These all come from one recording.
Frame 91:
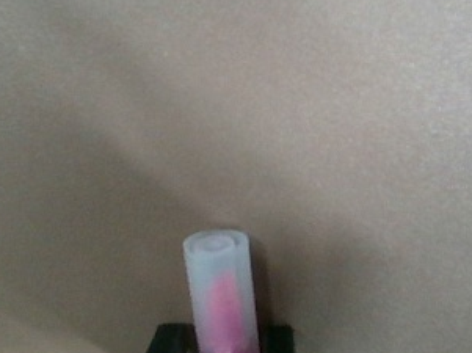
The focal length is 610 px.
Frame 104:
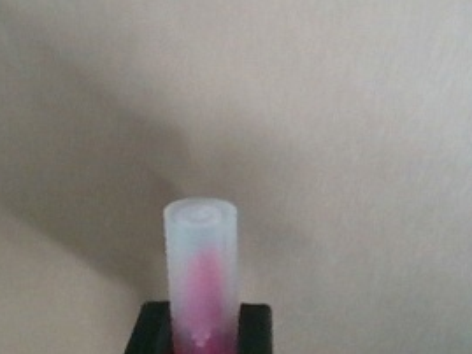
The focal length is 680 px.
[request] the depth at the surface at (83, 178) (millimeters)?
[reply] 189mm
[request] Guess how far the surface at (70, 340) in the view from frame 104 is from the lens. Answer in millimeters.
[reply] 206mm
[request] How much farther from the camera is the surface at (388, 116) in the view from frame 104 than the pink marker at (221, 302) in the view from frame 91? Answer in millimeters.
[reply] 42mm
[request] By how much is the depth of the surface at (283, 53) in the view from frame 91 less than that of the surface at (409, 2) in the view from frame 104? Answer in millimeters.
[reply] 37mm
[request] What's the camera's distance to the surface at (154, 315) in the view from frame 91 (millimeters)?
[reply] 157mm
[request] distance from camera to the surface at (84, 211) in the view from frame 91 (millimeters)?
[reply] 150mm
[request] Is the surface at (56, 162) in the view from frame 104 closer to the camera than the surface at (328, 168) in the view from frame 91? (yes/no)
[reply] no
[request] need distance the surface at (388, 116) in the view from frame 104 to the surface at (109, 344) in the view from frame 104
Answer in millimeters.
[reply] 105mm
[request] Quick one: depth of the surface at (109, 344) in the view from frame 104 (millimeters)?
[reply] 206mm
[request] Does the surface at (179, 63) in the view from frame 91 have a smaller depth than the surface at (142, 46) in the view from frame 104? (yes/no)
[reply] yes
